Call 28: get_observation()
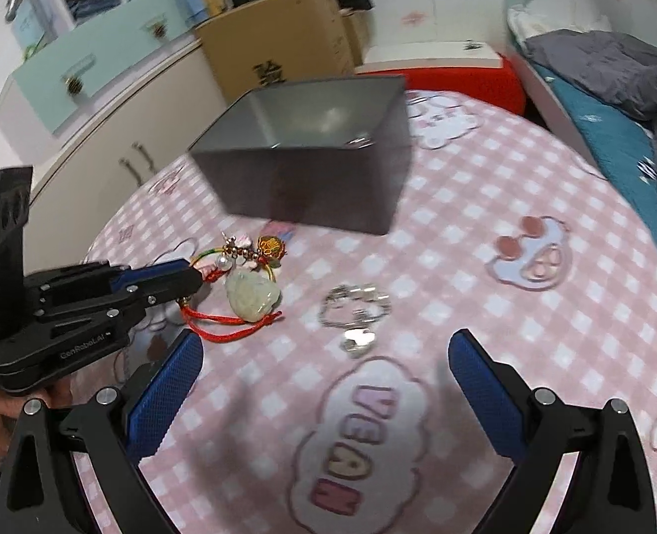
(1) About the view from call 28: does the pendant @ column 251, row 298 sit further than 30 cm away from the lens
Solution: no
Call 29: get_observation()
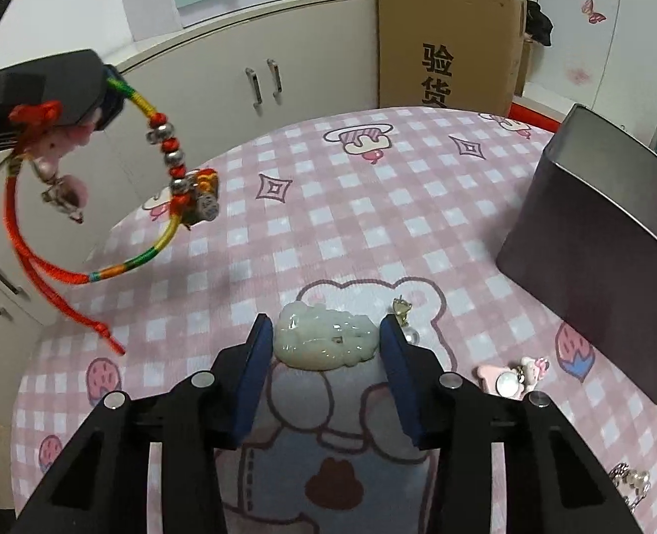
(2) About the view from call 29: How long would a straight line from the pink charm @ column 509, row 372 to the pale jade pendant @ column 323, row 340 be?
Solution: around 8.0 cm
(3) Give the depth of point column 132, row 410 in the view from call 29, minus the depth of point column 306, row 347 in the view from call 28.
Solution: -10.1 cm
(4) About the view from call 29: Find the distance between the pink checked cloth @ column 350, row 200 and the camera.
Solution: around 17.4 cm
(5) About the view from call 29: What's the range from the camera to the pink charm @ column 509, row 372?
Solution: around 10.6 cm
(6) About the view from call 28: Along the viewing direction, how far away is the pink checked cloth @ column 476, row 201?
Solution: around 18.7 cm
